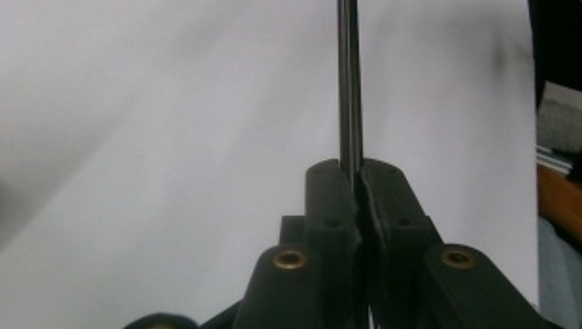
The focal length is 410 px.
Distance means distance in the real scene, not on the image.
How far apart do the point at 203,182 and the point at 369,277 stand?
0.153m

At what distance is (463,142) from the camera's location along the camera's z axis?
0.271m

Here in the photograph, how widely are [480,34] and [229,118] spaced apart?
260 millimetres

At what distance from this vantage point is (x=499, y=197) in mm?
242

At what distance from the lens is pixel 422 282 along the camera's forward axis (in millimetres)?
67

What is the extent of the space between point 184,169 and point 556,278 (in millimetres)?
262

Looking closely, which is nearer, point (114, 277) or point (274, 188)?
point (114, 277)

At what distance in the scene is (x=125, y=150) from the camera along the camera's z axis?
0.747 ft

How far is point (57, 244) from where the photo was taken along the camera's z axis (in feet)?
0.616

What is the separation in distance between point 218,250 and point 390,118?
0.149 meters

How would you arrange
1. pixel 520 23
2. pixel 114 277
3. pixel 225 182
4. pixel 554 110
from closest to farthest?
pixel 114 277 → pixel 225 182 → pixel 520 23 → pixel 554 110

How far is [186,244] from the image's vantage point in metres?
0.196

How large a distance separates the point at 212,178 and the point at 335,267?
157mm

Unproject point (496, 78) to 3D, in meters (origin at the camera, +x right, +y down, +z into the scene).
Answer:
(0.168, -0.071, 0.327)

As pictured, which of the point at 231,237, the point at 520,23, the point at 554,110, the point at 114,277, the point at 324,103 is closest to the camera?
the point at 114,277

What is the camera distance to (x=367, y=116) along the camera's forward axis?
27.5 cm

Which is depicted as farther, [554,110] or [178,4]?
[554,110]

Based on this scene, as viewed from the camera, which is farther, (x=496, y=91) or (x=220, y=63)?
(x=496, y=91)

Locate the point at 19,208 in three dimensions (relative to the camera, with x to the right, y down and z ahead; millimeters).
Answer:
(-126, 21, 197)

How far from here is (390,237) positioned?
2.90 inches

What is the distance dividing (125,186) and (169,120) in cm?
5.2

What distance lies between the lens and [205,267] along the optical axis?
0.190 meters

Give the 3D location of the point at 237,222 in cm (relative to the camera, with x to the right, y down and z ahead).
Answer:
(-2.7, 2.9, 20.8)
